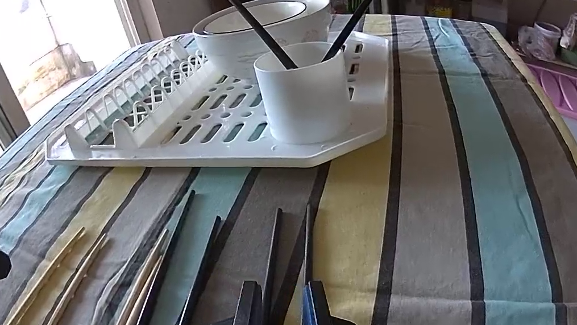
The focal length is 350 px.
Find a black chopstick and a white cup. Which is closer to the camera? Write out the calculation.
Black chopstick: at (264, 35), depth ≈ 26.0 cm
White cup: at (304, 101), depth ≈ 23.6 cm
Comparison: 23.6 < 26.0
Closer: white cup
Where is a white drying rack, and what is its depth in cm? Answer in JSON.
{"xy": [169, 111], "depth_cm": 35.4}
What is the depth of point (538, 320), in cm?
13.9
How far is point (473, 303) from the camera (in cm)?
15.7
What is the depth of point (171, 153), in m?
0.28
